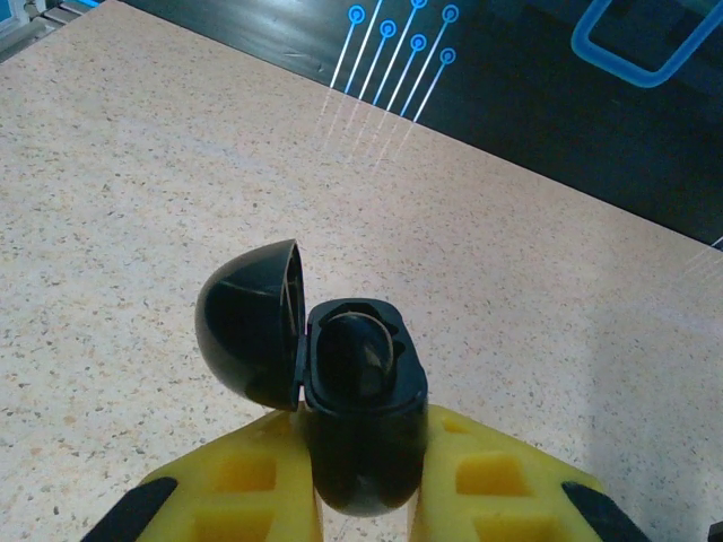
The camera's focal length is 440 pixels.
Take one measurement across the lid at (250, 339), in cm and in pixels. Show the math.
True span ≈ 2.6 cm
Opposite edges: (250, 252), (250, 399)
Apparent span = 399 − 252 = 147 px
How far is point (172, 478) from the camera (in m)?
0.062
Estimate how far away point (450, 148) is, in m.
0.540
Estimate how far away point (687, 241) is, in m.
0.634
